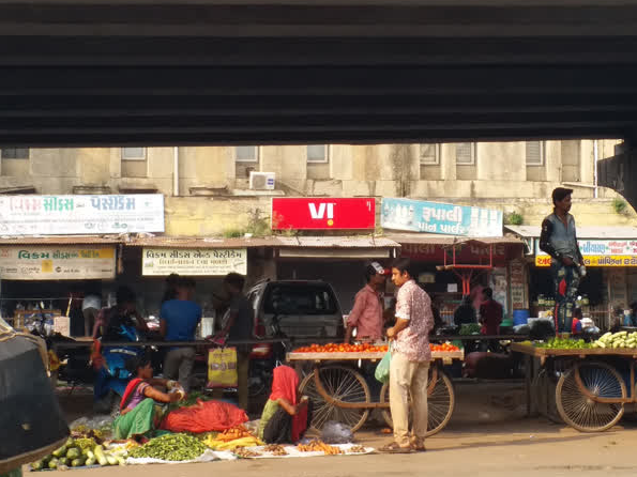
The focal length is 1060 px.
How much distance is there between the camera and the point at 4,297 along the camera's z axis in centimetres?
2953

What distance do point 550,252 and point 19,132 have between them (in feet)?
26.7

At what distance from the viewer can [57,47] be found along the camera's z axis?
11184 mm

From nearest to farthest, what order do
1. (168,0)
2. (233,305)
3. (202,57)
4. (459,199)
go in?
(168,0), (202,57), (233,305), (459,199)

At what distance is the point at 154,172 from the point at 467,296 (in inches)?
461

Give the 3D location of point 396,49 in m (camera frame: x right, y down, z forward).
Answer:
(0.87, -2.09, 11.72)

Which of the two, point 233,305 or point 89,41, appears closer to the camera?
point 89,41

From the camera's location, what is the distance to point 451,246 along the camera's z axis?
29841 millimetres

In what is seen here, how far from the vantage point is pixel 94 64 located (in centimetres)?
1182

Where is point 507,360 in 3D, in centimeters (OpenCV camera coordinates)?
(321, 208, 1789)

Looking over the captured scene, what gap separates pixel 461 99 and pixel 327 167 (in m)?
17.6

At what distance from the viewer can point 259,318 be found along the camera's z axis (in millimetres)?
16762

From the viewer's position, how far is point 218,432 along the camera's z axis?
12.0 metres

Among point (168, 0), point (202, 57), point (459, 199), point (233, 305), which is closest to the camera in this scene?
point (168, 0)

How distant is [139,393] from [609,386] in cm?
557

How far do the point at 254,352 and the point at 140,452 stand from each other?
4932mm

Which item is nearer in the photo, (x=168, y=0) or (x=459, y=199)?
(x=168, y=0)

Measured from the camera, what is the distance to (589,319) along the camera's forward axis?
2823 centimetres

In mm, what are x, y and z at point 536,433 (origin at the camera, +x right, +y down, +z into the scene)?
(2619, 2343, 12661)

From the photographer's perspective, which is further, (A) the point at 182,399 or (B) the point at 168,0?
(A) the point at 182,399

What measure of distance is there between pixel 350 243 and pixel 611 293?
8613mm

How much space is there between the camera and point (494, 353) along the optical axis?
18258 mm

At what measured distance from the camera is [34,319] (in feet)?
92.9
